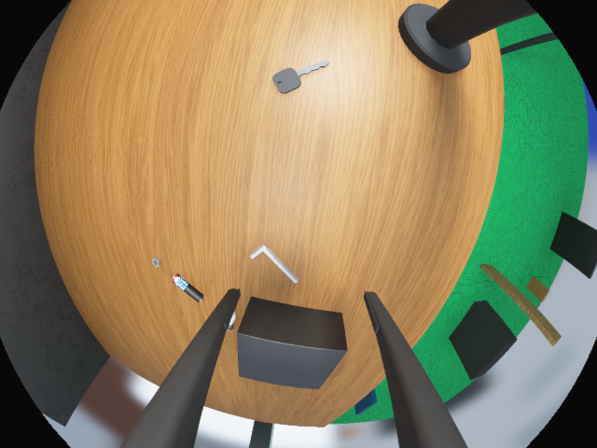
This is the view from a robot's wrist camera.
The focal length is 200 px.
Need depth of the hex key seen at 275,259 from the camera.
about 0.212 m
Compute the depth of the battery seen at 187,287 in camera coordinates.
about 0.233 m
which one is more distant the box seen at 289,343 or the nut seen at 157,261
the nut
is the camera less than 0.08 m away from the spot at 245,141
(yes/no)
no
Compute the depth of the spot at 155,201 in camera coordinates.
about 0.203 m
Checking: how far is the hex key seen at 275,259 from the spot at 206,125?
about 0.161 m
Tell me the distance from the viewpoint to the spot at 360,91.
about 0.151 m
